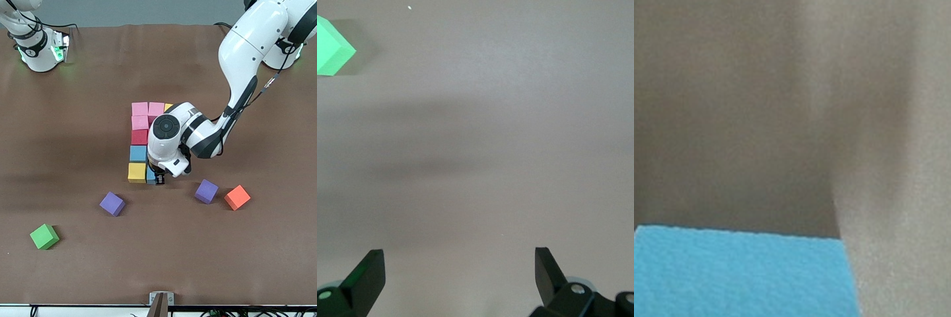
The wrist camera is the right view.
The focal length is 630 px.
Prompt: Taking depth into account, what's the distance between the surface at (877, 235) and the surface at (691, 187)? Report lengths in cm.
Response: 5.6cm

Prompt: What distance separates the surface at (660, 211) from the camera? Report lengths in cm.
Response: 17.9cm

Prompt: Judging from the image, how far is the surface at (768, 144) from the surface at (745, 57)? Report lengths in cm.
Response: 2.5cm

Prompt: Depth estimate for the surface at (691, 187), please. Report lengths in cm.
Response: 17.8cm

